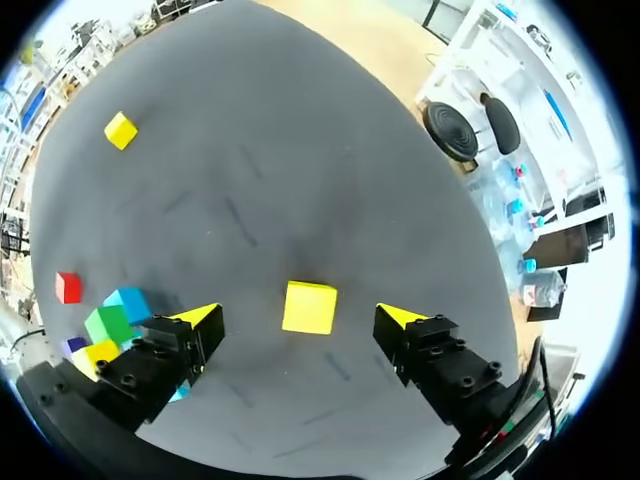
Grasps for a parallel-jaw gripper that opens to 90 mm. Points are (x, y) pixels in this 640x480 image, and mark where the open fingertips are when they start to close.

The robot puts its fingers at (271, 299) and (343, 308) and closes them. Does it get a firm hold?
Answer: Yes

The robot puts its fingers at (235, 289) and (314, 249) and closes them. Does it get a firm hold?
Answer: No

